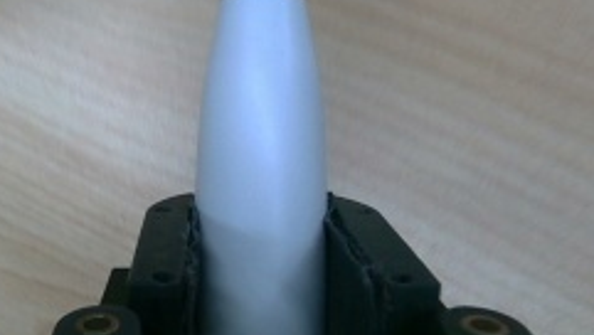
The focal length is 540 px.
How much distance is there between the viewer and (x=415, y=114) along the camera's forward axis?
0.469ft

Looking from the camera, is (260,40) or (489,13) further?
(489,13)

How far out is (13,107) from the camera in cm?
13.5

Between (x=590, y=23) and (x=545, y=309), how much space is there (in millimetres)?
74

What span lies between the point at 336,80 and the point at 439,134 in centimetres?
2.9

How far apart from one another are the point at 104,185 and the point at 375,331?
85mm

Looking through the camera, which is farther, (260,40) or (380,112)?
(380,112)

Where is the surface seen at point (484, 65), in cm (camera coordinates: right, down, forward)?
(4.7, -2.6, 14.7)

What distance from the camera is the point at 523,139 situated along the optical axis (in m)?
0.14

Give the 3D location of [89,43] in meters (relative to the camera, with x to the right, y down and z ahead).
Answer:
(-0.056, -0.034, 0.141)

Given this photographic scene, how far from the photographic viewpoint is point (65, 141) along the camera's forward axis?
13.4 centimetres

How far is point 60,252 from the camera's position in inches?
5.03

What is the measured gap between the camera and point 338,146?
0.457 ft

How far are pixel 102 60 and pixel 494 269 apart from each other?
0.369 feet

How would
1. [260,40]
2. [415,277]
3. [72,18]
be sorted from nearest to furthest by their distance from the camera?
1. [415,277]
2. [260,40]
3. [72,18]

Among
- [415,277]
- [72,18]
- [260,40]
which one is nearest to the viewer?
[415,277]

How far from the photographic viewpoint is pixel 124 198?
0.13m

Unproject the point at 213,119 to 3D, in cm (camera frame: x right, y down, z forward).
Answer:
(-1.5, -0.9, 9.6)

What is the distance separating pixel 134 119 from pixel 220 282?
0.06m

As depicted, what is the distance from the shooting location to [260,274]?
0.294ft

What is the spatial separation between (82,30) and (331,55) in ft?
0.22

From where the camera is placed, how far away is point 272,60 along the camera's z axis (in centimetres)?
9.6

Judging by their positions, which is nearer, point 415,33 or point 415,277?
point 415,277
